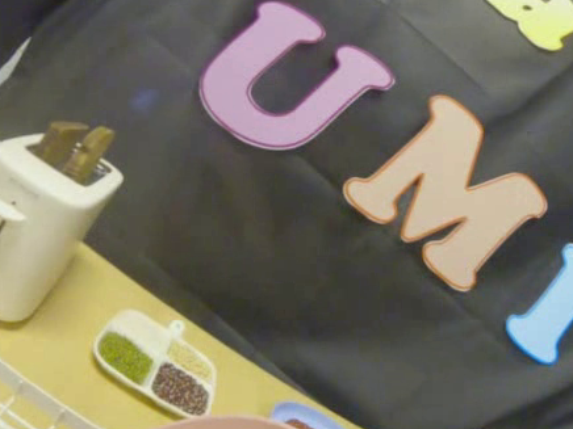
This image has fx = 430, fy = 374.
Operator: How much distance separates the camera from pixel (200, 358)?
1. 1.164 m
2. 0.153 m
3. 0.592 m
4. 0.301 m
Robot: 3
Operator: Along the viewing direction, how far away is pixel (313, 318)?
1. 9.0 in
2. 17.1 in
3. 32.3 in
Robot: 3
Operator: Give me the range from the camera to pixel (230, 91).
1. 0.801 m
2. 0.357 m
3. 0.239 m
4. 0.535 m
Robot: 1
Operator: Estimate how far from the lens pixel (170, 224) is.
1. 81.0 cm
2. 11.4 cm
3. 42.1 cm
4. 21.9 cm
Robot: 1
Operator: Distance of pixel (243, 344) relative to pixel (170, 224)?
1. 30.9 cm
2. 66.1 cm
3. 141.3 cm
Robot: 1
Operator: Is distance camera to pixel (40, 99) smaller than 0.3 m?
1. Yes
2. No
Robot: 2
